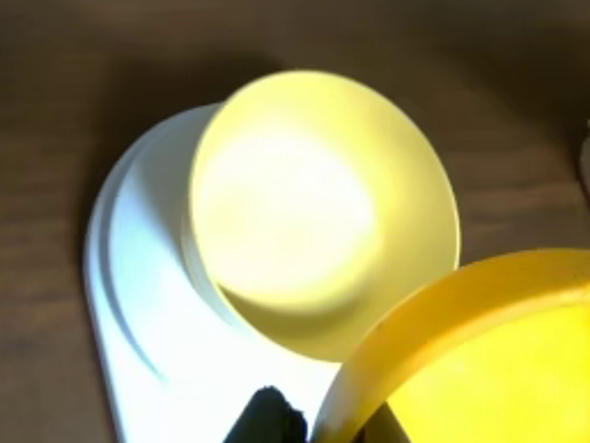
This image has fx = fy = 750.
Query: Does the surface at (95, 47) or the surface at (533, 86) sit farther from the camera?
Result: surface at (533, 86)
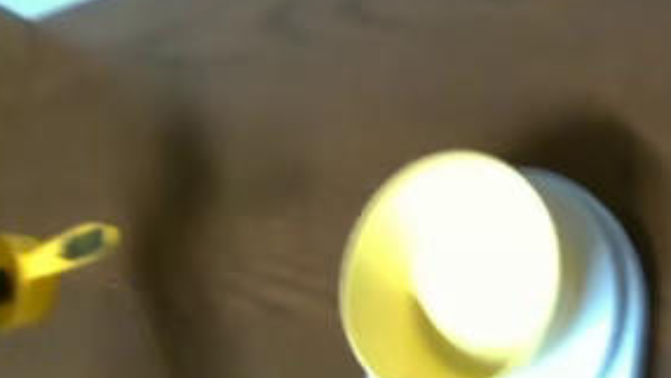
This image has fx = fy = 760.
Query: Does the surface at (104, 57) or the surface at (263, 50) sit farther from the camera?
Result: surface at (104, 57)
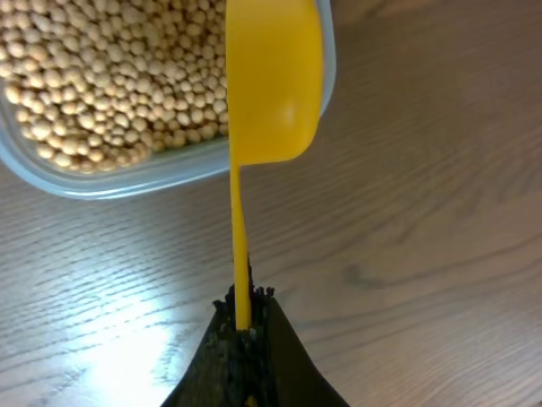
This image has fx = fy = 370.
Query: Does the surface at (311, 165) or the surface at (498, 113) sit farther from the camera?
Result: surface at (498, 113)
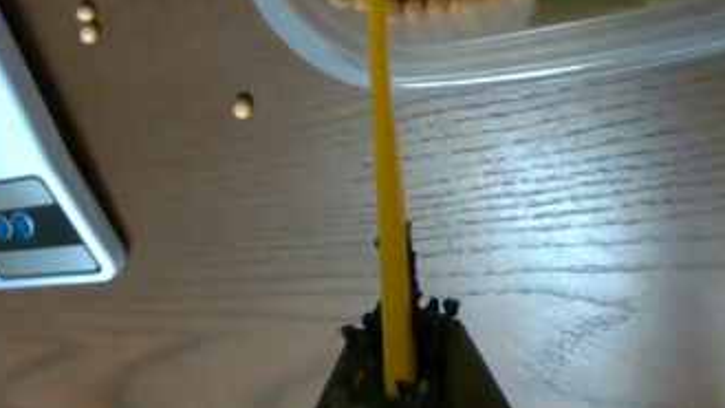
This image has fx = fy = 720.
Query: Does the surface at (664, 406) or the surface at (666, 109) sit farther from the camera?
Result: surface at (664, 406)
